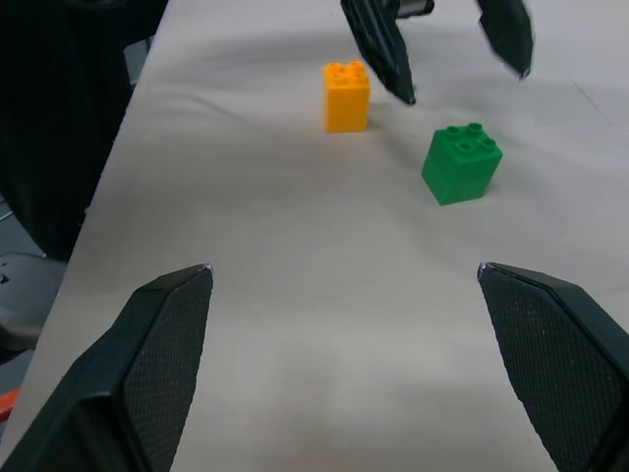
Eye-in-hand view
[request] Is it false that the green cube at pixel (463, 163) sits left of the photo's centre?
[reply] yes
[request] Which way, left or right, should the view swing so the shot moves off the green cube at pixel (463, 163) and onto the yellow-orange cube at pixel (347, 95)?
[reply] left
